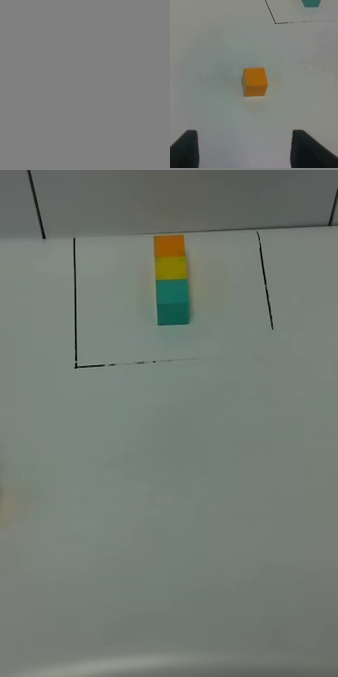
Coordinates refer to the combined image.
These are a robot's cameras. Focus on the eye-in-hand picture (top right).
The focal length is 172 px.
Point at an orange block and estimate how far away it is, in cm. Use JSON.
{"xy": [255, 81], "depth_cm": 30.4}
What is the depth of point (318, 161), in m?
0.070
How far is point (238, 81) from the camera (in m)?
0.346
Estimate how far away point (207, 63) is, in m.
0.370
